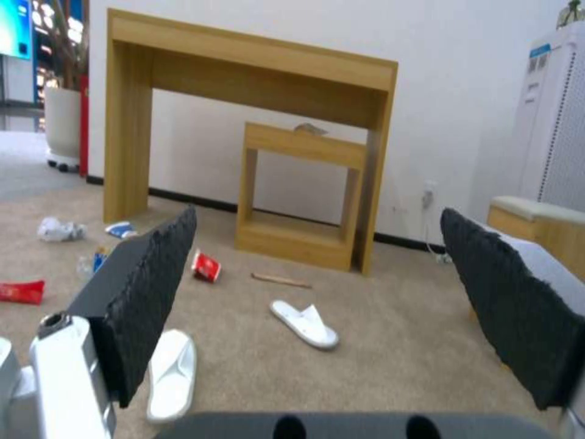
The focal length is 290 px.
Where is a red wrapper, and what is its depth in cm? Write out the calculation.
Location: (206, 269)
Edges: (193, 262), (220, 271)
Apparent size = √((220 − 193)² + (271 − 262)²) = 28 px
Physical size ≈ 10.5 cm
Distance = focal length × physical size ÷ apparent size = 290 × 10.5 ÷ 28 = 108.8 cm
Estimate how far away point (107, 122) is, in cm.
142.3
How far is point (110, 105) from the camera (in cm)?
141.0
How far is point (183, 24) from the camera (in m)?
1.37
